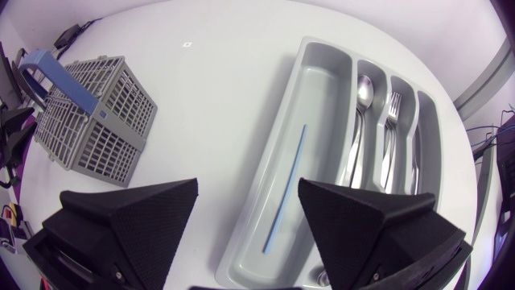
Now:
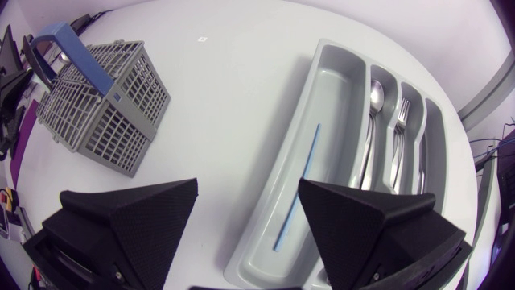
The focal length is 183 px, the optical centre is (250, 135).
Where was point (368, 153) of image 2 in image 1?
[357, 151]
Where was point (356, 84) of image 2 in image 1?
[343, 81]
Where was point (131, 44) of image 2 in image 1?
[113, 60]
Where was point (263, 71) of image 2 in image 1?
[247, 73]
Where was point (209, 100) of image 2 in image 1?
[195, 107]
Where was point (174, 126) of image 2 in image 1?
[162, 134]
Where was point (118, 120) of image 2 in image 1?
[107, 135]
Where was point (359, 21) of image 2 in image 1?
[347, 13]
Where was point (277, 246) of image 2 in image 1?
[266, 249]
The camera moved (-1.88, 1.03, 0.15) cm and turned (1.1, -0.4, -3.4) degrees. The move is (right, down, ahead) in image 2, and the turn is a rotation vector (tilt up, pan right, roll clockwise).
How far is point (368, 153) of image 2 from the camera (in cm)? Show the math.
In image 1: (357, 151)
Lens distortion: too large to triangulate
Depth by eye ≈ 22.4 cm
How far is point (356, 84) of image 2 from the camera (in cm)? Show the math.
In image 1: (343, 81)
Lens distortion: too large to triangulate
Depth by eye ≈ 25.2 cm
